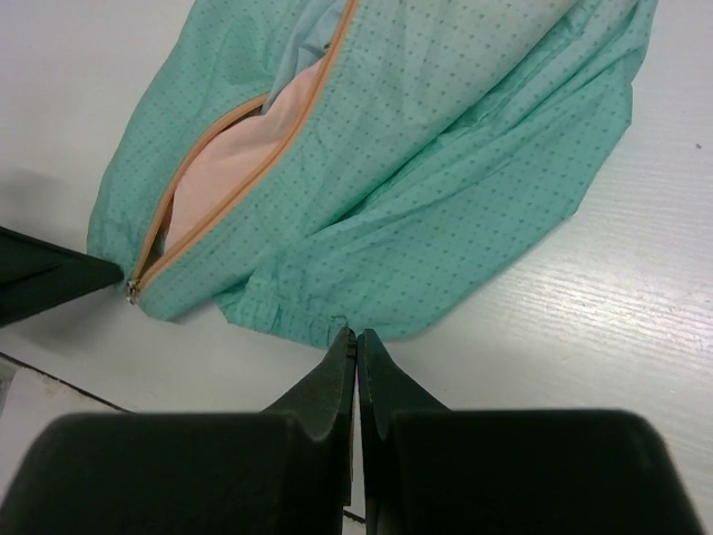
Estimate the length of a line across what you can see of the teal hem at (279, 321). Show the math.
Real span ≈ 2.0 cm
Endpoints: (276, 335), (285, 302)
Apparent span = √((285 − 276)² + (335 − 302)²) = 34 px
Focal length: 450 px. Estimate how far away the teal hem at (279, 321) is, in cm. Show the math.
Depth = focal length × real span ÷ apparent span = 450 × 2.0 ÷ 34 = 26.5 cm
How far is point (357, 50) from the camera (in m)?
0.24
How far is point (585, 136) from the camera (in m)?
0.23
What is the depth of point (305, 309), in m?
0.25
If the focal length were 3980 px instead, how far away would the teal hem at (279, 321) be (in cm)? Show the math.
Depth = focal length × real span ÷ apparent span = 3980 × 2.0 ÷ 34 = 234.1 cm
